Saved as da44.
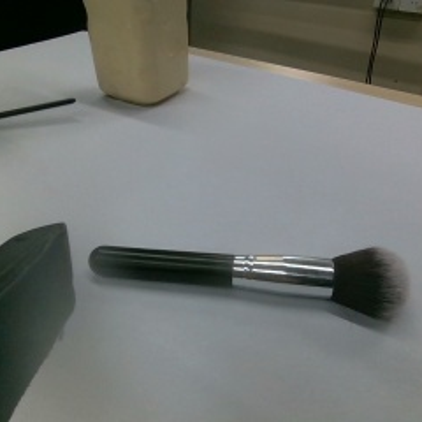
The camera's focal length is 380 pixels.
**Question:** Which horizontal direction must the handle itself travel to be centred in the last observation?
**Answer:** right

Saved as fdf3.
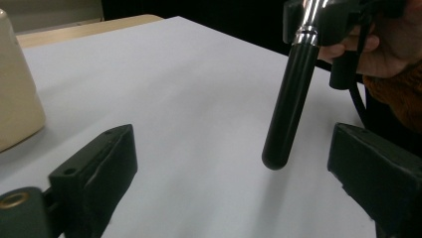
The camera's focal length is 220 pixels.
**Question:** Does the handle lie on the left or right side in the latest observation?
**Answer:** right

